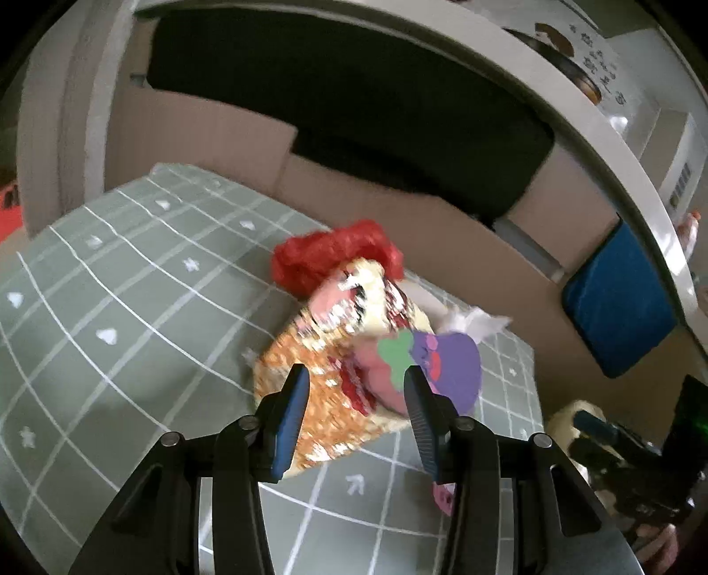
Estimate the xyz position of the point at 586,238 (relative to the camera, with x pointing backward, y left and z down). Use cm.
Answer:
(-27.7, -33.0, -8.6)

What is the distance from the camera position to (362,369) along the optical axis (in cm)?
17.3

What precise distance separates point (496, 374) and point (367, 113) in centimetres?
34.5

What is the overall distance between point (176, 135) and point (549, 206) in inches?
22.61

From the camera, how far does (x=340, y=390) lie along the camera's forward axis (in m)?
0.166

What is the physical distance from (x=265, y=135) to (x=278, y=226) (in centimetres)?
14.2

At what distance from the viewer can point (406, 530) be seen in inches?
4.80

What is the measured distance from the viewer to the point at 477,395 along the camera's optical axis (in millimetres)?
195

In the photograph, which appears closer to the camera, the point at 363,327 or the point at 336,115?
the point at 363,327

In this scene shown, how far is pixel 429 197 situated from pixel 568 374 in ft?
1.495

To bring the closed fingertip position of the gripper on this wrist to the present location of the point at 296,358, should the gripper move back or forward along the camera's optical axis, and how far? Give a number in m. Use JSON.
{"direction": "forward", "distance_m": 0.026}

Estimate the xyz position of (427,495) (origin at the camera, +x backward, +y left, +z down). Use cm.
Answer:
(-14.7, -5.0, 13.6)

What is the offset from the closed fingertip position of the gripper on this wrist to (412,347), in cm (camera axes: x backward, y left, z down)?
(-4.1, -3.7, -0.3)

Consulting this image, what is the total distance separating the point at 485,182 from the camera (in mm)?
274

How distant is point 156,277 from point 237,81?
29.6cm

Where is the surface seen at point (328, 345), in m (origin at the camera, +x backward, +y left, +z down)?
(-0.169, 0.017, 0.029)

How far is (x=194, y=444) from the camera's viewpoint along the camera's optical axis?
66 millimetres

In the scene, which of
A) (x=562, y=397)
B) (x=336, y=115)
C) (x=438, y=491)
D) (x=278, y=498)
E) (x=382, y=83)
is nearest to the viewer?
(x=278, y=498)

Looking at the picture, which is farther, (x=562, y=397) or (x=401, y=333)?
(x=562, y=397)

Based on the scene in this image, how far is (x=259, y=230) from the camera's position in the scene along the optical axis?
27.9 cm

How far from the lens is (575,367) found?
0.401 meters

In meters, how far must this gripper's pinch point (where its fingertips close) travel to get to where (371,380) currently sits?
0.040

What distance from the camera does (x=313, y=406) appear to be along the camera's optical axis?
0.149m

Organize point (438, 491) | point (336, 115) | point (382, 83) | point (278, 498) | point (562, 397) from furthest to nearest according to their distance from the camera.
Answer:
point (562, 397) > point (336, 115) > point (382, 83) > point (438, 491) > point (278, 498)

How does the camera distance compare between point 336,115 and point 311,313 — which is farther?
point 336,115

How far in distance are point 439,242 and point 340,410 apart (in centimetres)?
26.4

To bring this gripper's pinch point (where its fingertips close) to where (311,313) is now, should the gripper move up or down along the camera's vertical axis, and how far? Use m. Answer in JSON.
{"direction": "up", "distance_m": 0.025}
